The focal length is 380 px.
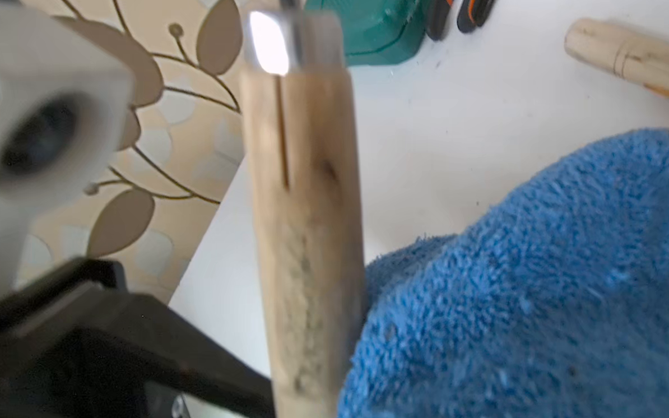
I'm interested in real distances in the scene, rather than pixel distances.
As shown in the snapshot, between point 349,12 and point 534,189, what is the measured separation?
383 millimetres

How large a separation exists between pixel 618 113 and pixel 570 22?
0.09 m

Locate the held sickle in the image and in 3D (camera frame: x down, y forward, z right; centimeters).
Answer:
[302,251], at (0.8, 8.1, -0.6)

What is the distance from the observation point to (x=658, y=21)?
0.21m

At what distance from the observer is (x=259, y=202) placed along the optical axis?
0.09 m

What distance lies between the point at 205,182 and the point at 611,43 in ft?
1.97

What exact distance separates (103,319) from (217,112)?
1.834ft

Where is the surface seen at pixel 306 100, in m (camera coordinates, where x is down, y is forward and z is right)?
(-0.019, 0.076, -0.004)

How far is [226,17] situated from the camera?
626 millimetres

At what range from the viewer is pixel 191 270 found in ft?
1.99

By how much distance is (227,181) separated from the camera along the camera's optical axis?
0.69m

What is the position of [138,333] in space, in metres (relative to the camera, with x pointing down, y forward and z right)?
(0.036, 0.132, -0.058)

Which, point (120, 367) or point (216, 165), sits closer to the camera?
point (120, 367)

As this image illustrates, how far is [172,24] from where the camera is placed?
603 mm

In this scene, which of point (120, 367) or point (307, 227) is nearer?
point (307, 227)

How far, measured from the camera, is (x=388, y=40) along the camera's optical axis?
376 mm

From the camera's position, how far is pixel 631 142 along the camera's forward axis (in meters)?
0.07

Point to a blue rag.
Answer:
(573, 356)
